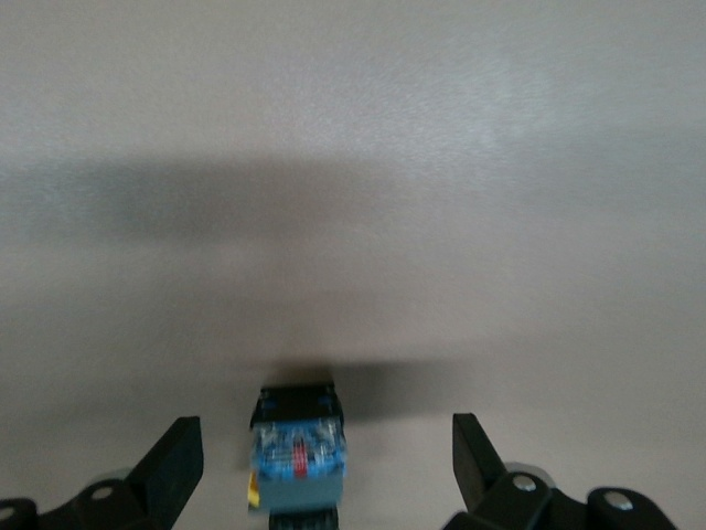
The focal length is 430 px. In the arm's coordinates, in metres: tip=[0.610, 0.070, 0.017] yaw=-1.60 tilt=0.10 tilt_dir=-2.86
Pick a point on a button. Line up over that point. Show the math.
Button: pixel (299, 457)
Where the gripper would land: (327, 422)
Offset right in the image ≈ -0.009 m
Offset up in the image ≈ -0.003 m
Image right, in the arm's axes = (cos(yaw), sin(yaw)) = (cos(-1.60), sin(-1.60)) = (-0.029, -1.000)
Image up, in the arm's axes = (-sin(yaw), cos(yaw)) = (1.000, -0.029)
Move = offset right × image right + offset up × image up = -0.009 × (-0.029, -1.000) + (-0.003) × (1.000, -0.029) = (-0.003, 0.009) m
Target = tip + move = (0.610, 0.070) + (-0.003, 0.009) = (0.607, 0.079) m
Length of the move = √((-0.003)² + 0.009²) = 0.009 m
Lined up to begin with (within 0.02 m)? 0.009 < 0.02, so yes
